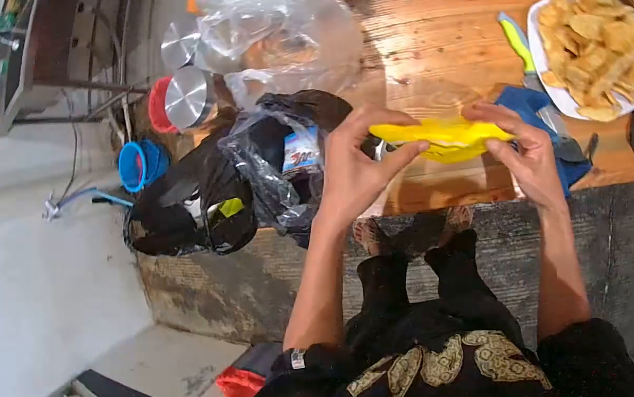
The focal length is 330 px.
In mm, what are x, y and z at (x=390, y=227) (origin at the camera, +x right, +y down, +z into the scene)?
(287, 115, 1257)

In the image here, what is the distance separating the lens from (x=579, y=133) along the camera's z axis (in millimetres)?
401

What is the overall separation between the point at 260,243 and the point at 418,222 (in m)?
0.733

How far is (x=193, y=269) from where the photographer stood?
1775 mm

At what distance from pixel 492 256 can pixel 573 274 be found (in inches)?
38.32

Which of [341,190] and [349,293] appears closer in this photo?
[341,190]

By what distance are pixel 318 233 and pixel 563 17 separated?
49.1 centimetres

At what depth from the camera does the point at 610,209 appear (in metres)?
0.931

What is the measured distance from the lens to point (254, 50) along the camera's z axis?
23.10 inches

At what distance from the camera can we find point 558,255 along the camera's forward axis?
293 millimetres

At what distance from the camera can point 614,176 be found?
0.380 metres

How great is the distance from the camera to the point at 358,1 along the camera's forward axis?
51.5 centimetres

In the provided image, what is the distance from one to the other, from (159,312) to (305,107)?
2068mm

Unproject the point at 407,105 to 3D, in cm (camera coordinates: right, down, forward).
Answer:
(14.9, -16.0, 52.0)

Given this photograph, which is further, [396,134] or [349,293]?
[349,293]

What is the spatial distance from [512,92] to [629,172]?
0.274 metres

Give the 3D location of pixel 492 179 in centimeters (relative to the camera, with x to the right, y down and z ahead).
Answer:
(29.8, -3.3, 49.8)

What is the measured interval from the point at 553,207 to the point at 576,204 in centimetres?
104.6

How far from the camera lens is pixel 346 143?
29.6 cm

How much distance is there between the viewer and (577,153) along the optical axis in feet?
1.316
